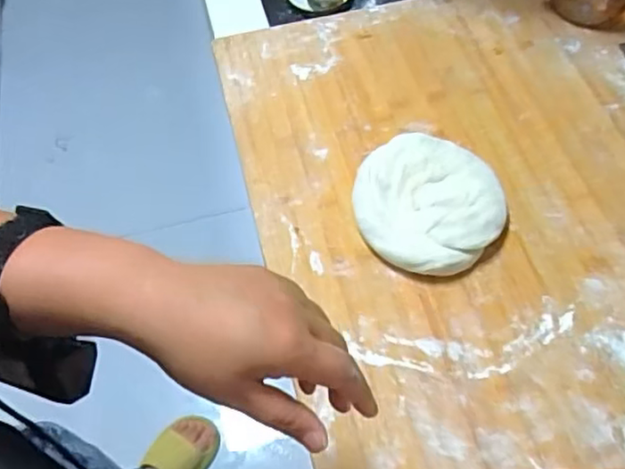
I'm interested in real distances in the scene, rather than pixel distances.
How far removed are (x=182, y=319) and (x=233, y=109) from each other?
38.7cm

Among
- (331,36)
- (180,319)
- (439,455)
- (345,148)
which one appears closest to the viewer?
(180,319)

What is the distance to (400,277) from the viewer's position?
592mm

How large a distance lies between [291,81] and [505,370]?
1.197 feet

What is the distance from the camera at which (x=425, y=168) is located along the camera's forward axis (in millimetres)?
604

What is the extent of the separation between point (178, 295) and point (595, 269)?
1.345 ft

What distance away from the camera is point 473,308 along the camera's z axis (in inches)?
22.55

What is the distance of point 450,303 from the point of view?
1.892ft

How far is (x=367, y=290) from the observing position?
1.926 ft

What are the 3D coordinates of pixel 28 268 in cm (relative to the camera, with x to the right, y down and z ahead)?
(-15.0, 1.7, 32.9)

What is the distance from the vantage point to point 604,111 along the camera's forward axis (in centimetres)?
65.3

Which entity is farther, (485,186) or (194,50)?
(194,50)

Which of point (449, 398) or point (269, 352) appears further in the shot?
point (449, 398)

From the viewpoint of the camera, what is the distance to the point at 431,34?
710 mm

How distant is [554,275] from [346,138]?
0.237 m

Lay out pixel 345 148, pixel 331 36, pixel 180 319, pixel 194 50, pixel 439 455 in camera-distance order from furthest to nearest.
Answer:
pixel 194 50 → pixel 331 36 → pixel 345 148 → pixel 439 455 → pixel 180 319

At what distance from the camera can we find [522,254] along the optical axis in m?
0.594

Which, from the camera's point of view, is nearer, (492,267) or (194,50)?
(492,267)

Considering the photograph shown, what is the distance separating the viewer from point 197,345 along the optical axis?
0.324 m

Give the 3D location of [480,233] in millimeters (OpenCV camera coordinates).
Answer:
(150, -5, 578)

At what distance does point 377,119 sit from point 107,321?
1.401 ft

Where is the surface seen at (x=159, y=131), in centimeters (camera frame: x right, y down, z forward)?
(-62.3, -42.1, 246.2)

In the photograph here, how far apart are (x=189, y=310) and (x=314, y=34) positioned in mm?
494
